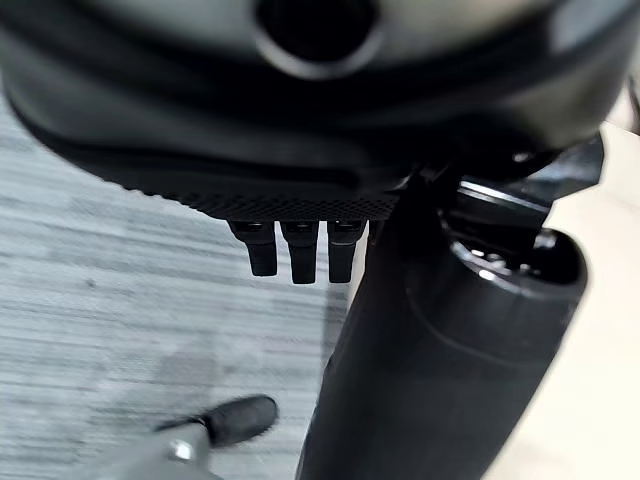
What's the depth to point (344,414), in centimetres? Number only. 8.1
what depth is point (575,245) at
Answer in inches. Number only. 2.4
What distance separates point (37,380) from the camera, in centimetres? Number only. 51.8
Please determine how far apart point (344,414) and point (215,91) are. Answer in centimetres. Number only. 7.9
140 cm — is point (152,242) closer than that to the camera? Yep.
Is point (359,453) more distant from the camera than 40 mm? Yep.
